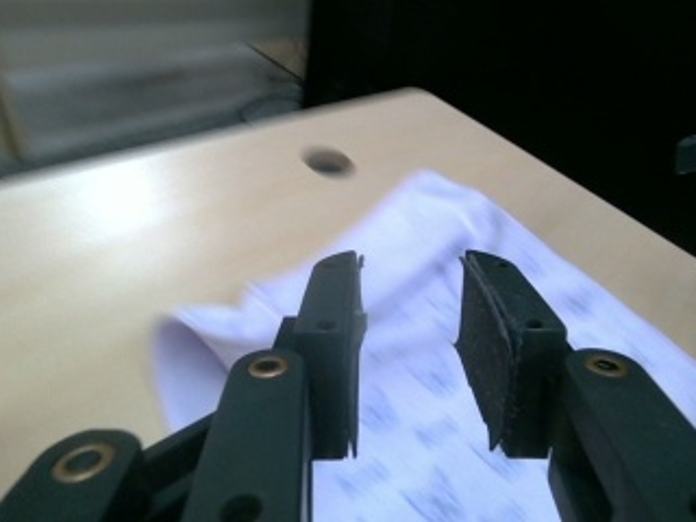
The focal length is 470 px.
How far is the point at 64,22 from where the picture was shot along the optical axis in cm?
123.2

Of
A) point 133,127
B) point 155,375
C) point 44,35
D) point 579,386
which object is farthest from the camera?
point 133,127

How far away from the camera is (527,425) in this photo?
78 millimetres

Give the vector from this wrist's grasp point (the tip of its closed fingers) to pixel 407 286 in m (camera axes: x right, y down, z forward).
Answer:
(0.033, 0.012, 0.255)

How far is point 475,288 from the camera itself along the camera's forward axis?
3.77 inches

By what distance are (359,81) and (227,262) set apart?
4.202 feet

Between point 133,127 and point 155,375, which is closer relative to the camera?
point 155,375

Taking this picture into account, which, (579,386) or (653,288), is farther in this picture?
(653,288)

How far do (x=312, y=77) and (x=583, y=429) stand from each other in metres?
1.546

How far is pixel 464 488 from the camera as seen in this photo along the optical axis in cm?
26.2

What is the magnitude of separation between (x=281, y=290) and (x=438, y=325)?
117 mm

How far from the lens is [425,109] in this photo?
605mm

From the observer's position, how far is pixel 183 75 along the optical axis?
1884mm

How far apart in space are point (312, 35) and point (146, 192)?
1176 mm

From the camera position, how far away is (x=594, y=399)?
6.1 cm

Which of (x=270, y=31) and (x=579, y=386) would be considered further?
(x=270, y=31)

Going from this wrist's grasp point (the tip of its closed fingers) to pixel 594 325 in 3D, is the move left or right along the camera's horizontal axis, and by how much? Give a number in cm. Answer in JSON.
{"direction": "right", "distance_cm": 19.0}

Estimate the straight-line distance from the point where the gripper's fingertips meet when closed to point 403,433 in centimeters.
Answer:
19.1

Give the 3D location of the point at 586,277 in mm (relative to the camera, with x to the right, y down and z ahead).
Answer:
(219, 15, 424)

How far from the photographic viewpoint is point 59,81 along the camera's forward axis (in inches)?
64.32

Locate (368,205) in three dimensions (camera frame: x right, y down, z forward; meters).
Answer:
(0.019, -0.051, 0.434)

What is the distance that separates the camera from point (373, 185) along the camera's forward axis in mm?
459

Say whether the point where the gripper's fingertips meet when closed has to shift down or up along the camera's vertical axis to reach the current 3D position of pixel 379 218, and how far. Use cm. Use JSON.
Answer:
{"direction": "up", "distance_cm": 4.5}

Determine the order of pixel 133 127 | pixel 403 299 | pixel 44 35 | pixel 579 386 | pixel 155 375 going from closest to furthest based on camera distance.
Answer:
pixel 579 386 < pixel 155 375 < pixel 403 299 < pixel 44 35 < pixel 133 127

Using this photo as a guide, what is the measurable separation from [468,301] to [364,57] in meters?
1.473

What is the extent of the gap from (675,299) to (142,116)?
65.11 inches

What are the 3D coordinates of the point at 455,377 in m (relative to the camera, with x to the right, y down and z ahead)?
(0.072, 0.078, 0.314)
